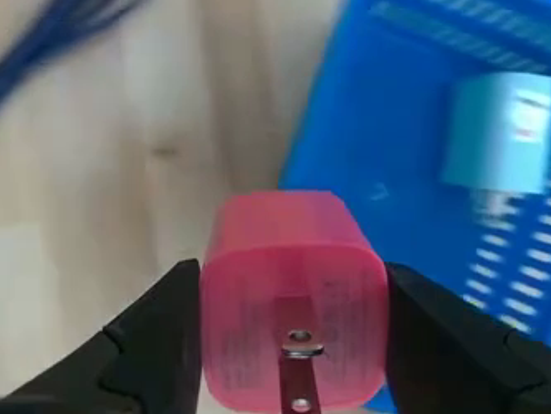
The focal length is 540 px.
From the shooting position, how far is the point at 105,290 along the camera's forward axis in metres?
0.224

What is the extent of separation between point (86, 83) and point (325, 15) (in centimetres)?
10.2

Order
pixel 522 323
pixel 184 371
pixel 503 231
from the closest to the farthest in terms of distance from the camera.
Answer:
pixel 184 371, pixel 522 323, pixel 503 231

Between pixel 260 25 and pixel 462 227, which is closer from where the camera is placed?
pixel 260 25

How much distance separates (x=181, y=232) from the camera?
0.744 ft

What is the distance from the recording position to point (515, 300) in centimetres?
21.7

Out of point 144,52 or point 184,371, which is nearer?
point 184,371

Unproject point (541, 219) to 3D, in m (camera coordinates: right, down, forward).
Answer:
(0.104, 0.005, 0.216)

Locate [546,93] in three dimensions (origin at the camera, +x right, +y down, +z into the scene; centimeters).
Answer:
(9.7, -4.1, 19.8)

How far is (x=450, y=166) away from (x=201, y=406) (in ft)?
0.486

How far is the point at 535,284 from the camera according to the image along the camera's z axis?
211 millimetres

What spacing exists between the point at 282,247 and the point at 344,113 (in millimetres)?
147

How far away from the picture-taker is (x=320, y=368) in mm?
97

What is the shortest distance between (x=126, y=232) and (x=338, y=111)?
0.336 feet

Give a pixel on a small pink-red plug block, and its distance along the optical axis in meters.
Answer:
(292, 323), 0.093 meters

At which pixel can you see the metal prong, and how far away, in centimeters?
(298,376), 8.9 centimeters

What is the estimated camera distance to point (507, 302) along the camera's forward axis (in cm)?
22.1

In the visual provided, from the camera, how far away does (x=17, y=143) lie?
0.695 ft

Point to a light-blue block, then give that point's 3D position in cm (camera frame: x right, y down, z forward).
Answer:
(502, 131), at (8.1, -2.7, 19.9)

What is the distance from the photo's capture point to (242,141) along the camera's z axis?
227mm
